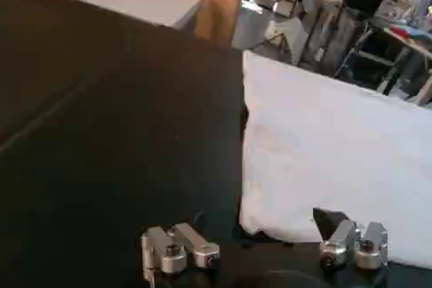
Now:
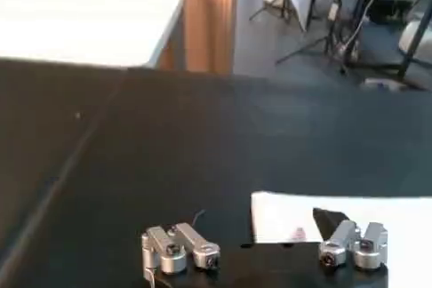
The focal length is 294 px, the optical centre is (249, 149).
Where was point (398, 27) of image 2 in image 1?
[376, 84]
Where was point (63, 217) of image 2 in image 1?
[120, 70]
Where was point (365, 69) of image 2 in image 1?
hidden
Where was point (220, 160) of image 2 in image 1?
[208, 74]
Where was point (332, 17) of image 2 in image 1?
[318, 57]
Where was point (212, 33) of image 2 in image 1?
[215, 36]
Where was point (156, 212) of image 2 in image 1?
[170, 81]
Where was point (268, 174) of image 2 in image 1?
[235, 86]
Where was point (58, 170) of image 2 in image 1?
[116, 54]
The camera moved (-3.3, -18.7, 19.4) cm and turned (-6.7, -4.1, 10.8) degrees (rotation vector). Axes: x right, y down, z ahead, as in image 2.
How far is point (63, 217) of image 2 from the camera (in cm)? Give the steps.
Same point in image 1: (120, 70)
Lens distortion: small
With the camera's turn undone = (120, 70) rotated by (6.7, 4.1, -10.8) degrees = (125, 59)
Parallax in y = 59 - 217 = -158 px
Pixels from centre = 59 - 149 = -90 px
Depth = (focal length * move down - pixels from centre * move ahead) / parallax = (294 * (-18.7) - (-90) * 19.4) / (-158) = (-5497.8 - (-1746)) / (-158) = -3751.8 / (-158) = 23.7 cm
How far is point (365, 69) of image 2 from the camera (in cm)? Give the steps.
Same point in image 1: hidden, so can't triangulate
Estimated depth ~ 240.2 cm
